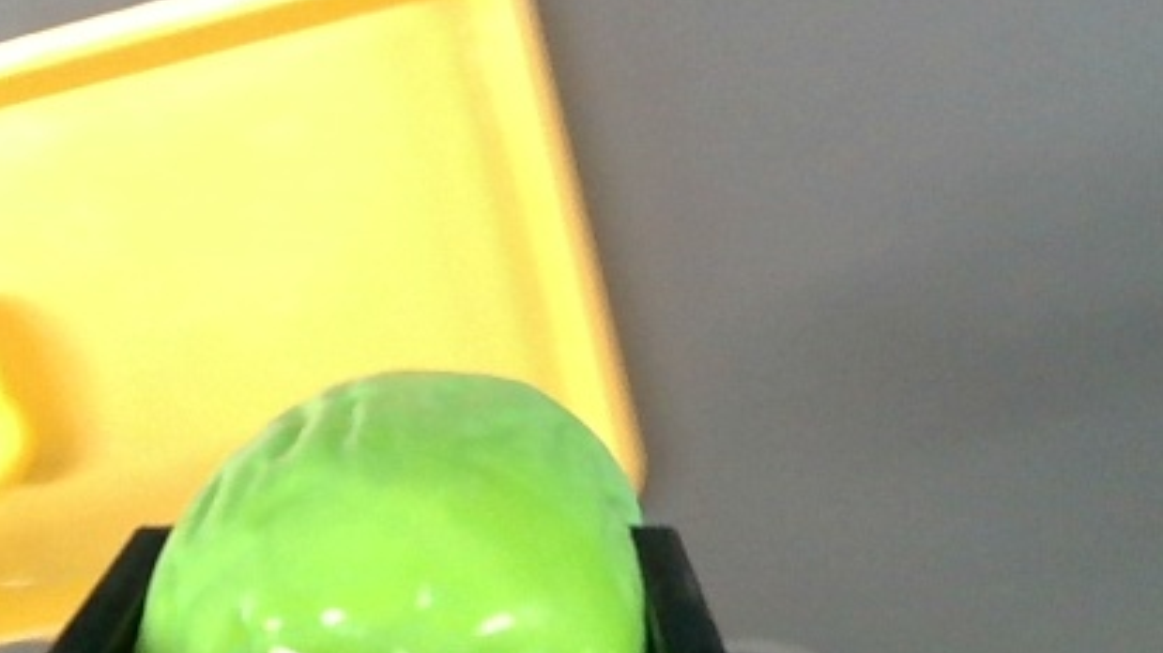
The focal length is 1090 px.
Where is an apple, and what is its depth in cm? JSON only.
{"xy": [390, 615], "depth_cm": 11.3}
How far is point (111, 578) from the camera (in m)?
0.138
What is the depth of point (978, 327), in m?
0.461
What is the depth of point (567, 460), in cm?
14.0
